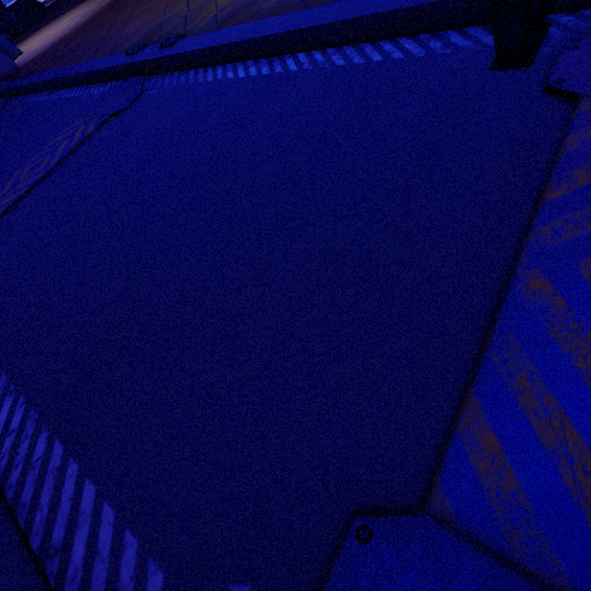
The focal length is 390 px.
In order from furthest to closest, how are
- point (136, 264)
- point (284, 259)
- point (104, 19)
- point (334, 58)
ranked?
point (104, 19) > point (334, 58) > point (136, 264) > point (284, 259)

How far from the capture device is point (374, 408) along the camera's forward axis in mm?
1208

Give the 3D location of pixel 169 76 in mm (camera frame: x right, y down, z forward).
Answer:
(-1371, -2399, 4064)

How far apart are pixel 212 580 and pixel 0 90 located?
10.2 meters

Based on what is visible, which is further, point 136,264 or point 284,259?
point 136,264

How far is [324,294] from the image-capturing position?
153 centimetres

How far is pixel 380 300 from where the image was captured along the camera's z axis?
1403 millimetres

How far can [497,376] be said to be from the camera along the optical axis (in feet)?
3.53

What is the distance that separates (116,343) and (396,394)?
4.49 feet

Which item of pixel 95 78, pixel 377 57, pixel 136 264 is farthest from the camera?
pixel 95 78

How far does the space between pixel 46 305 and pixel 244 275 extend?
140 cm

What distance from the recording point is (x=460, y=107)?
1.79m

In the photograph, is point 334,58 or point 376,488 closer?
point 376,488

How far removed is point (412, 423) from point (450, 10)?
2434mm

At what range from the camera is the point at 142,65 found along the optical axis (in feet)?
14.5

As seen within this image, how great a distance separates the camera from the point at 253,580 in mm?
1115

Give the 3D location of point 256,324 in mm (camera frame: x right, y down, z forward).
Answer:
(-153, 110, 1598)

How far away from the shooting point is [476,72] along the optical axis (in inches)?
74.1

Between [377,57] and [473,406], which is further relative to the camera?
[377,57]

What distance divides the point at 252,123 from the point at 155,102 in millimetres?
1705

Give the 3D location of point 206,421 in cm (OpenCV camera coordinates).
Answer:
(-32, 45, 145)

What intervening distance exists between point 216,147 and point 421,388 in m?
2.18

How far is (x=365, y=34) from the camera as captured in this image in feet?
8.44
